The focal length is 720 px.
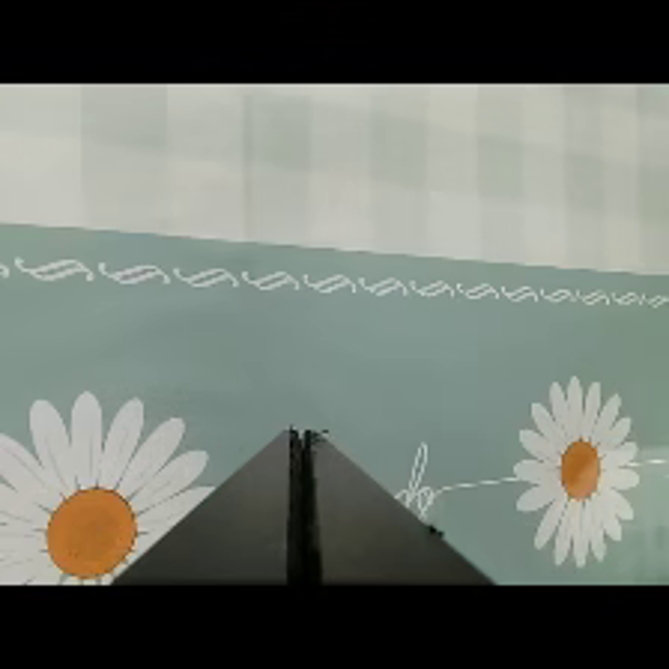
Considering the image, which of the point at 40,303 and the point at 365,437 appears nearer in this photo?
the point at 40,303

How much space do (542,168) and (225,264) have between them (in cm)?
23.3

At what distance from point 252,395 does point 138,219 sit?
3.87 inches

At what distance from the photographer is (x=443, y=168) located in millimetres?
417

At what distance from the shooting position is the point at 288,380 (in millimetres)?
359

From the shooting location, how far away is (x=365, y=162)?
388 millimetres

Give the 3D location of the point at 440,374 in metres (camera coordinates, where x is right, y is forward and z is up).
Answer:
(0.074, 0.410, -0.016)

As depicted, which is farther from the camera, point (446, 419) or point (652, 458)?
point (652, 458)

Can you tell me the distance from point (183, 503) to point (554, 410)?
0.251 meters

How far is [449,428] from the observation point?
1.352 ft

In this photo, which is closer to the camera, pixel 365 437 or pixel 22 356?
pixel 22 356

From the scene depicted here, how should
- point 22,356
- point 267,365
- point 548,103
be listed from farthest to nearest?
point 548,103
point 267,365
point 22,356

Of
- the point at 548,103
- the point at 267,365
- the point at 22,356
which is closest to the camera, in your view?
the point at 22,356

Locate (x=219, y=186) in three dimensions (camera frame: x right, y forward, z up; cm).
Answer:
(-4.4, 34.3, 7.6)

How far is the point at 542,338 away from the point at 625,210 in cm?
12.5

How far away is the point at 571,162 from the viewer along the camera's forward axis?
0.473 m

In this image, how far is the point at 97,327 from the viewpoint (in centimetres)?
31.2

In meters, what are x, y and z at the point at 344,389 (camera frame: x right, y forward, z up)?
(0.017, 0.377, -0.023)

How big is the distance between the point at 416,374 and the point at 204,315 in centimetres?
13.0

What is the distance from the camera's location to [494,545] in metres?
0.427

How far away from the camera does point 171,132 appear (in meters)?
0.332

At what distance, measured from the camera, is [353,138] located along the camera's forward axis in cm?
38.5

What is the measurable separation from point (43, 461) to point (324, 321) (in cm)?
15.2
